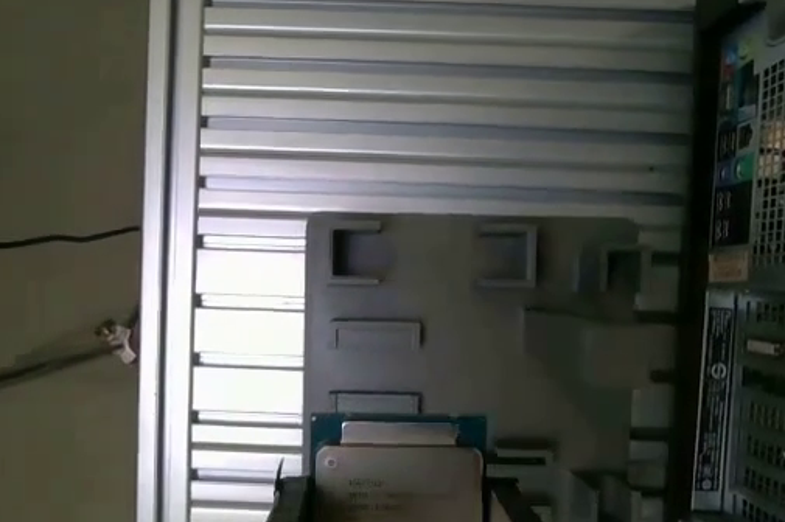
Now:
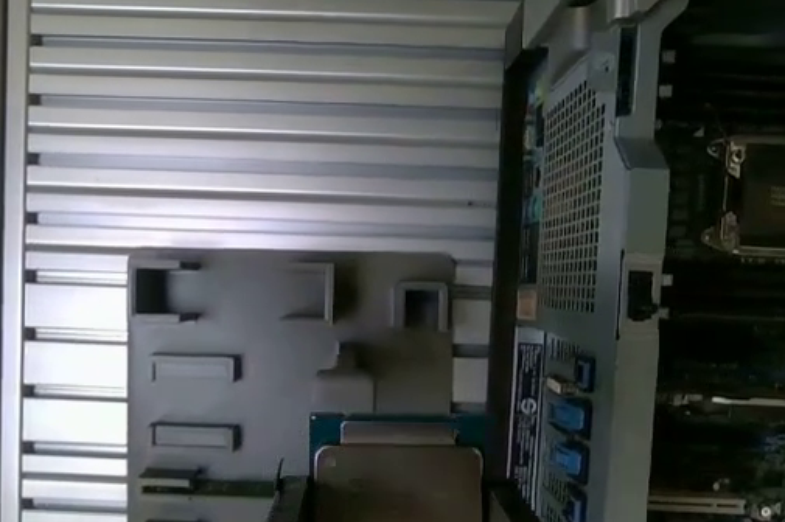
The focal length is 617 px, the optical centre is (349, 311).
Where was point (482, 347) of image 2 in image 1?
[666, 313]
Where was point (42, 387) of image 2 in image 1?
[209, 356]
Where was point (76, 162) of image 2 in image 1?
[252, 125]
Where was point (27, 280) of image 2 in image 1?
[198, 246]
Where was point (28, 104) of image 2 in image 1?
[202, 68]
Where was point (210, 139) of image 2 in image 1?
[390, 101]
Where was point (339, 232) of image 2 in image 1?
[519, 197]
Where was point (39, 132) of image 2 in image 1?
[214, 95]
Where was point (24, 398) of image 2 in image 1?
[193, 366]
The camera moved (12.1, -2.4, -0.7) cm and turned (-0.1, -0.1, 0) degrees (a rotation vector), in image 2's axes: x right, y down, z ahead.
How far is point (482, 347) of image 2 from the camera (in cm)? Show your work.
Match in image 1: (666, 313)
Lens distortion: small
With the camera's turn undone = (666, 313) rotated by (0.1, 0.1, 0) degrees = (667, 312)
Shift in x = 667 - 482 = 185 px
Pixels from centre = 667 - 349 = 318 px
Depth = (focal length * move right - pixels from centre * move ahead) / shift = (617 * 12.1 - 318 * (-0.7)) / 185 = (7465.7 - (-222.6)) / 185 = 7688.3 / 185 = 41.6 cm
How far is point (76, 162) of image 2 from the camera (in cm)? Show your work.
Match in image 1: (252, 125)
Lens distortion: small
With the camera's turn undone = (252, 125) rotated by (0.1, 0.1, 0) degrees = (253, 124)
Shift in x = 253 - 76 = 177 px
Pixels from centre = 253 - 349 = -96 px
Depth = (focal length * move right - pixels from centre * move ahead) / shift = (617 * 12.1 - (-96) * (-0.7)) / 177 = (7465.7 - 67.2) / 177 = 7398.5 / 177 = 41.8 cm
